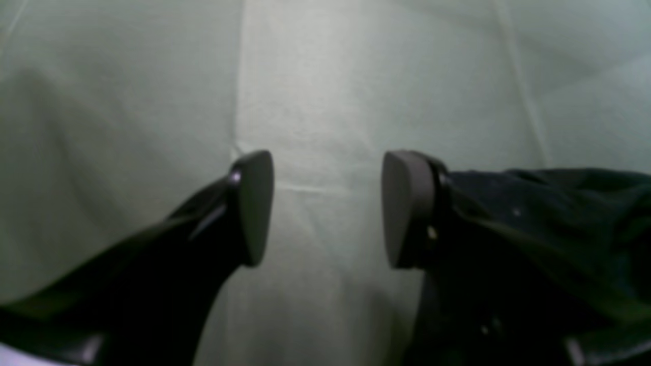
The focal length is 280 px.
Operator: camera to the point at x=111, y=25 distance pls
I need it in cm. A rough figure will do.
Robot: ~25 cm.
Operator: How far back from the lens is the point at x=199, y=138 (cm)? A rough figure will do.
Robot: ~21 cm.
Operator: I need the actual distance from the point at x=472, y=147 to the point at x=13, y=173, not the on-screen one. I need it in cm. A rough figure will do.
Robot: ~35 cm.
